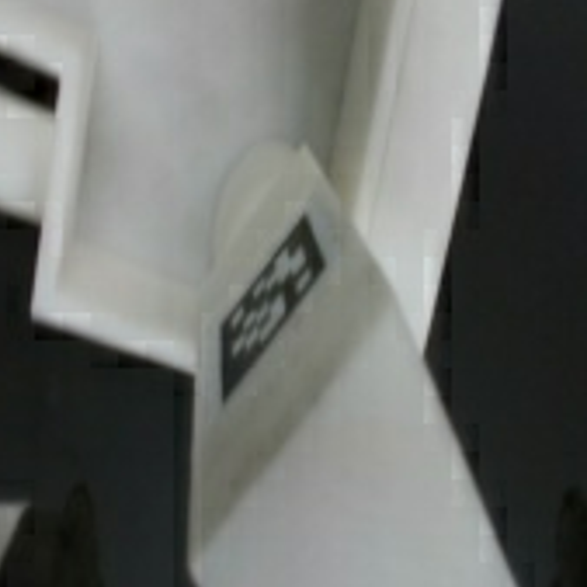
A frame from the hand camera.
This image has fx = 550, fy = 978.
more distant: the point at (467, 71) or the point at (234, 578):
the point at (467, 71)
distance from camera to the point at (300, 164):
12 cm
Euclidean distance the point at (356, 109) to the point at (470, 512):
8 cm
